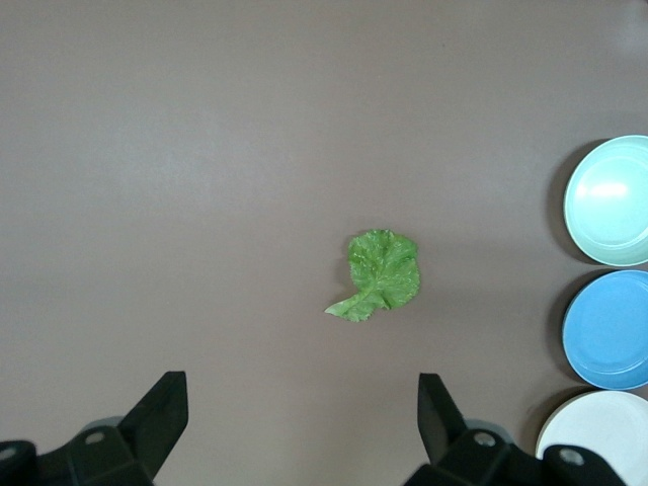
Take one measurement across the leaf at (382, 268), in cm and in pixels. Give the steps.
True size ≈ 14.3 cm
Edges: (364, 319), (396, 234)
Size in the image = √((396 − 364)² + (319 − 234)²) = 91 px
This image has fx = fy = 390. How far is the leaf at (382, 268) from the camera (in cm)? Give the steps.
Distance = focal length × true size ÷ size in the image = 390 × 14.3 ÷ 91 = 61.3 cm
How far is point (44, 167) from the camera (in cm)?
58.2
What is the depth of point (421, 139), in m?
0.60
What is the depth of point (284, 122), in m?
0.59
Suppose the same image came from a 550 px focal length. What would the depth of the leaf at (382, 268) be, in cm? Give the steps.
Distance = focal length × true size ÷ size in the image = 550 × 14.3 ÷ 91 = 86.4 cm
